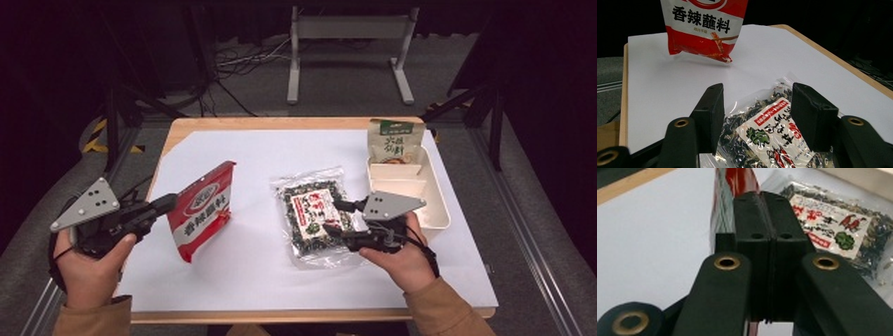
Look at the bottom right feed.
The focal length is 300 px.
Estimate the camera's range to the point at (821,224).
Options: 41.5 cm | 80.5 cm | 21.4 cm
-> 41.5 cm
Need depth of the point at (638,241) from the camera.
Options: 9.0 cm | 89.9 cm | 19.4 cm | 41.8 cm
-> 41.8 cm
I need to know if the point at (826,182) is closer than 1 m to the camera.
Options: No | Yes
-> Yes
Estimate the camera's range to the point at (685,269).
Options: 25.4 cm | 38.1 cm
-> 38.1 cm
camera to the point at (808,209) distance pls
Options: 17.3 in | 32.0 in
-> 17.3 in
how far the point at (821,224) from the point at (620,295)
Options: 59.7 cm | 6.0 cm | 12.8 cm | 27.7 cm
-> 27.7 cm
